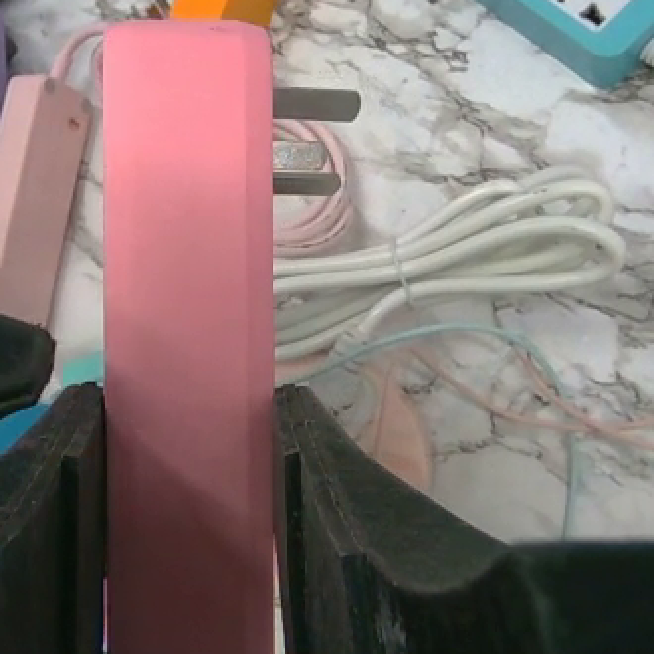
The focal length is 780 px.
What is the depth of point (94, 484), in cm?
11.9
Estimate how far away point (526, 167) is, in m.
0.36
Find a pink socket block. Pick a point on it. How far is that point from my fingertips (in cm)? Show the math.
Where the fingertips would meet: at (195, 406), depth ≈ 14.9 cm
Pink socket block: at (189, 86), depth ≈ 13.4 cm
Forward = object depth - fingertip depth = 13.4 - 14.9 = -1.5 cm
Right of the fingertips ≈ 0.0 cm
Down from the fingertips ≈ -5.7 cm
Total distance = √(forward² + right² + down²) = √((-1.5)² + 0.0² + (-5.7)²) = 5.9 cm
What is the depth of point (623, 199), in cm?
34.6
